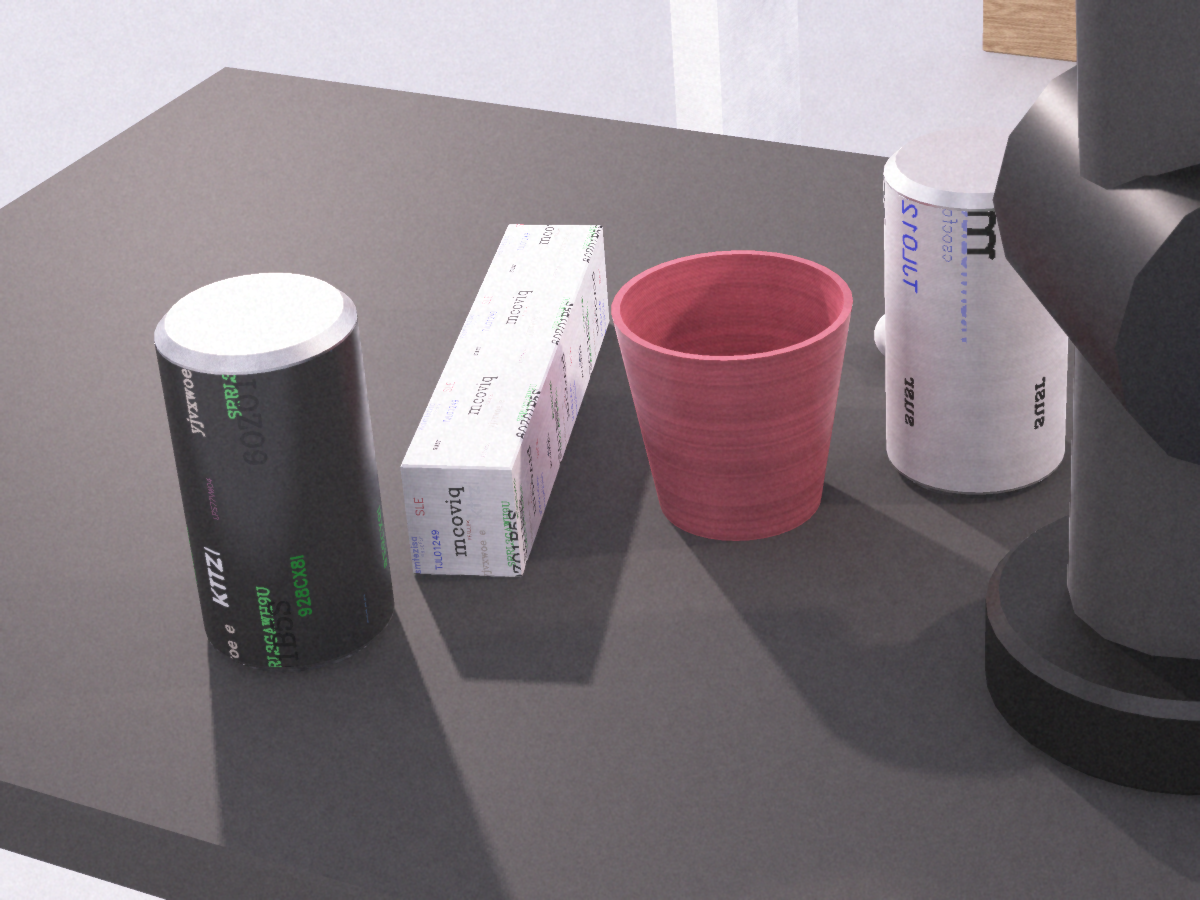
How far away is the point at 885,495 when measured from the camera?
3.027ft

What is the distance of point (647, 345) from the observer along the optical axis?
864 mm

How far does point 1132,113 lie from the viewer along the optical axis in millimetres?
684

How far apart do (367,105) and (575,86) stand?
2.323m

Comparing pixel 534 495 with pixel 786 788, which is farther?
pixel 534 495

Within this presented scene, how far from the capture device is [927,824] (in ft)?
2.485

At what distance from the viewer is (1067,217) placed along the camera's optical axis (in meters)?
0.716

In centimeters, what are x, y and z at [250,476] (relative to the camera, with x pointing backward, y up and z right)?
(-80.6, -0.9, -11.2)

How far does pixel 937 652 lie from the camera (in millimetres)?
834

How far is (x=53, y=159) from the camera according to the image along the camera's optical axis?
3477 mm

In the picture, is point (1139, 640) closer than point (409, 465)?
Yes

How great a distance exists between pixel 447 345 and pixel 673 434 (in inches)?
7.64

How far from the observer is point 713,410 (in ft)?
2.841

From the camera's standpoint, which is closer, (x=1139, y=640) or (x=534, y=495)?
(x=1139, y=640)

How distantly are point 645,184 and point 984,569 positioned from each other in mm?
363

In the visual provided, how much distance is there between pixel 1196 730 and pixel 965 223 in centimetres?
20.4

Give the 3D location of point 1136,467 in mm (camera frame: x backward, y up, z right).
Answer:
(-738, -5, 158)
